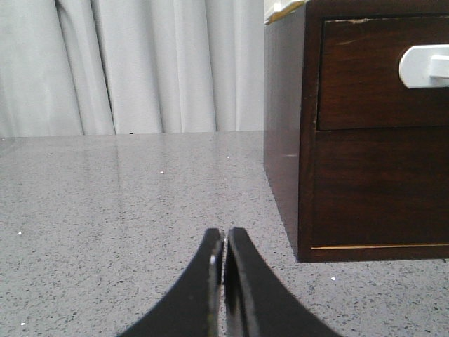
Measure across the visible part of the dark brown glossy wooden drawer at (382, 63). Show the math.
True span ≈ 7.8 cm
Opposite edges: (381, 18), (385, 126)
Span in the image = √((385 − 381)² + (126 − 18)²) = 108 px
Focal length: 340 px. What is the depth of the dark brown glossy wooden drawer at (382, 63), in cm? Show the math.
Depth = focal length × true span / span in the image = 340 × 7.8 / 108 = 24.6 cm
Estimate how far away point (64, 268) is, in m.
0.308
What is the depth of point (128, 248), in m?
0.335
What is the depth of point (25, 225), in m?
0.391
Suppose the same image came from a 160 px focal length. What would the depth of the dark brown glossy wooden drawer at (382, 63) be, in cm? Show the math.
Depth = focal length × true span / span in the image = 160 × 7.8 / 108 = 11.6 cm
